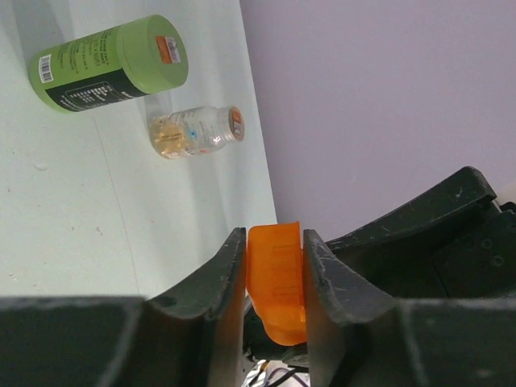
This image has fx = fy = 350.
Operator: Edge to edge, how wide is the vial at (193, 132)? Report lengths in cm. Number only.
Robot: 4.7
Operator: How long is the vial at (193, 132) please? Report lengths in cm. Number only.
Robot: 10.2
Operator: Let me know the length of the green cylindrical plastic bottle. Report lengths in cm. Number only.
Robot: 11.5
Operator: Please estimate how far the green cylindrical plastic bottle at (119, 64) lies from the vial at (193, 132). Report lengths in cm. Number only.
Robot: 13.5
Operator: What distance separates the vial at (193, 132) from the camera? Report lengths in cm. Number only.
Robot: 36.4
